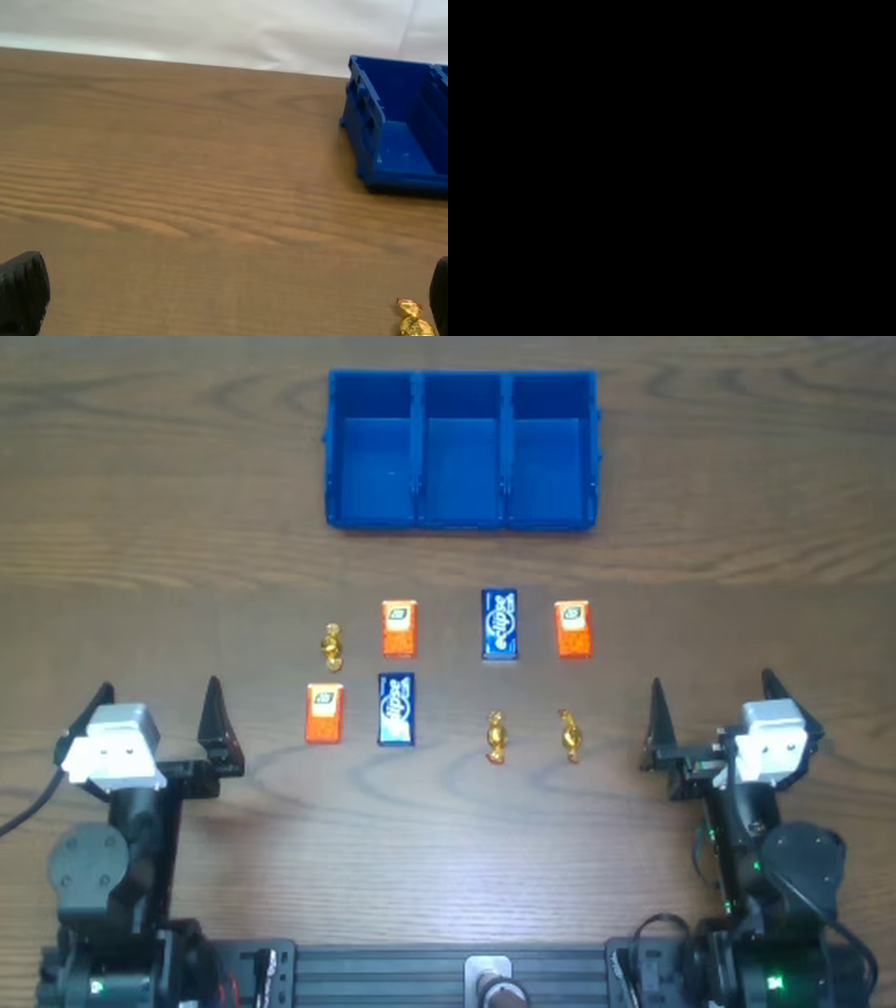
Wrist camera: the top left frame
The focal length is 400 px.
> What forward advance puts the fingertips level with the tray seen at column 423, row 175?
Approx. 23.9 cm
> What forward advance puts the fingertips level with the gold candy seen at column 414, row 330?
Approx. 10.6 cm
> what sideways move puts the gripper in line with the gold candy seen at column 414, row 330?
11.1 cm right
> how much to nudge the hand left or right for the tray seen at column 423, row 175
15.7 cm right
